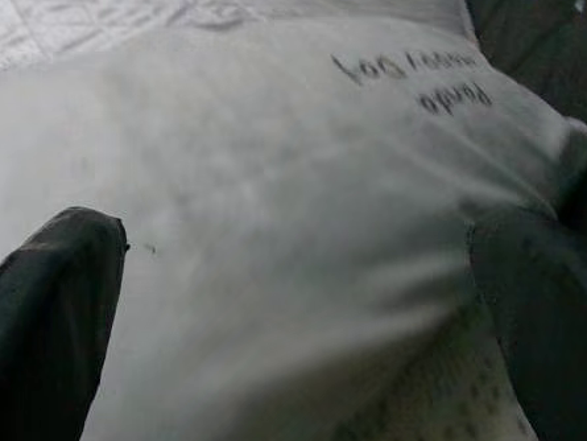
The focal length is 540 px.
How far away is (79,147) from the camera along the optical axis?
9.64 inches

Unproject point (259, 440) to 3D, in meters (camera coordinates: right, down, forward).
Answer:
(-0.014, 0.084, 0.210)

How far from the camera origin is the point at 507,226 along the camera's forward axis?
3.70 inches

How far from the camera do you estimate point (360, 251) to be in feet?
0.89

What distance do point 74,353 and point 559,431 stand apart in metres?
0.07

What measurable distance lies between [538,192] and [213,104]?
26.6 cm

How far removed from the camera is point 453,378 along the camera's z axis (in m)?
0.39

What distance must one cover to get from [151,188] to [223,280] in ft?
0.17

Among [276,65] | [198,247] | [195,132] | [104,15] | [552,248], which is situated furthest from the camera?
[104,15]

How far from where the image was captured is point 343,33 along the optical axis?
425 mm

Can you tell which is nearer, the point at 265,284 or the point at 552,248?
the point at 552,248

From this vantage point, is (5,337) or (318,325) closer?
(5,337)

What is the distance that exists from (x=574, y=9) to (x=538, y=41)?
8.0cm

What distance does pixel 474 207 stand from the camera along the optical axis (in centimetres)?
34.1

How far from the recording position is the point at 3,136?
247mm

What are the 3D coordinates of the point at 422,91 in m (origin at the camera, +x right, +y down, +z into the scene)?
(0.086, -0.086, 0.359)

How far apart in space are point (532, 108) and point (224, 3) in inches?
24.00

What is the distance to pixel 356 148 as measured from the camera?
30.2 cm

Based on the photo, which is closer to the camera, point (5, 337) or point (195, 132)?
point (5, 337)

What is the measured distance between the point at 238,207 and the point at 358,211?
6.4 centimetres

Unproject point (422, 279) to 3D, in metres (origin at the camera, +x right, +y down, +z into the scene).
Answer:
(0.070, 0.032, 0.299)

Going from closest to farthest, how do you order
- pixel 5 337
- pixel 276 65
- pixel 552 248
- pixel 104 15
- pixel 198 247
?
pixel 5 337
pixel 552 248
pixel 198 247
pixel 276 65
pixel 104 15

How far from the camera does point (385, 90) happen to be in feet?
1.14
